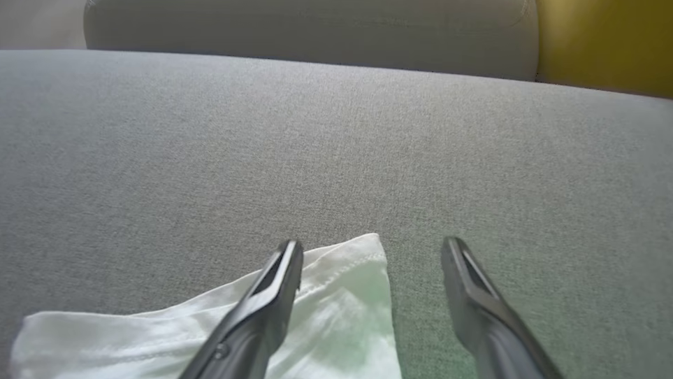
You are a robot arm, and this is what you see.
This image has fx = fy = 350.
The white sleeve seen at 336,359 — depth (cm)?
14.9 centimeters from the camera.
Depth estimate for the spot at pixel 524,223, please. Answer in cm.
Maybe 18.7 centimeters.
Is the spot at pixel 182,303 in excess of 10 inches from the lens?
Nope.
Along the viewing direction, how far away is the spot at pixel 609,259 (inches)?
Approximately 6.7 inches.
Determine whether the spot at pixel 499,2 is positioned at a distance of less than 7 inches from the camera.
Nope.
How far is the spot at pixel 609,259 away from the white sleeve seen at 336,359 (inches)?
Approximately 5.9 inches.
